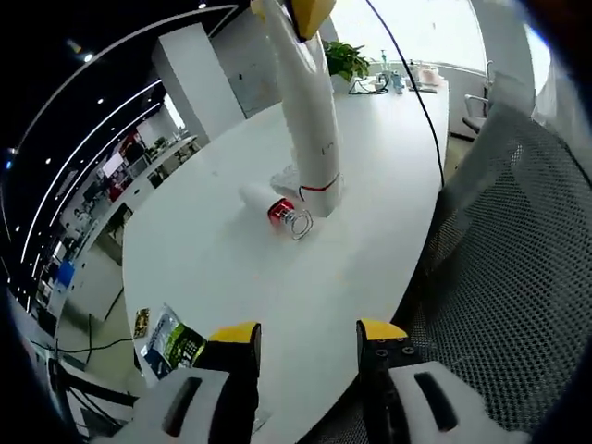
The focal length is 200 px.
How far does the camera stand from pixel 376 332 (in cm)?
8.8

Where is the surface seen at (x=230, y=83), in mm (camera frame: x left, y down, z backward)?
(1347, -2704, -2566)

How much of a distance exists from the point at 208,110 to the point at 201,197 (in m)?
2.424

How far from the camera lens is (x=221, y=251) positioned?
29.7cm

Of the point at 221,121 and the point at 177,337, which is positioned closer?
the point at 177,337

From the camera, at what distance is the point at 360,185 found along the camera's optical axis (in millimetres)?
297

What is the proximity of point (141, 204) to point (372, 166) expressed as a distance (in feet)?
3.537

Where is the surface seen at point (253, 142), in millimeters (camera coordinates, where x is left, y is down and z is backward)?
(183, -321, -624)

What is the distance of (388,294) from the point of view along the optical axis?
17.8 centimetres

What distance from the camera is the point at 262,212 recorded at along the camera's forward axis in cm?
28.1

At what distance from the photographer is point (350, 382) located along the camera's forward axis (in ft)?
0.439

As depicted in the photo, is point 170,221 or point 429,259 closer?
point 429,259

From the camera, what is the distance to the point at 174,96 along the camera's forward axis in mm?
1763

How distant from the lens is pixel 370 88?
79.0cm

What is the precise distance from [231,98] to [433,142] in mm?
2913

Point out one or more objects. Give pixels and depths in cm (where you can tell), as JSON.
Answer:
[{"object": "bottle", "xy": [274, 206], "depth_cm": 26.8}, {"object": "tall white tube", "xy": [310, 111]}, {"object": "mesh chair", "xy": [499, 277]}]

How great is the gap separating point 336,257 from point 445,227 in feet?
0.478

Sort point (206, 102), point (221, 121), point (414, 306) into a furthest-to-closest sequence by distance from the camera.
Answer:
1. point (221, 121)
2. point (206, 102)
3. point (414, 306)
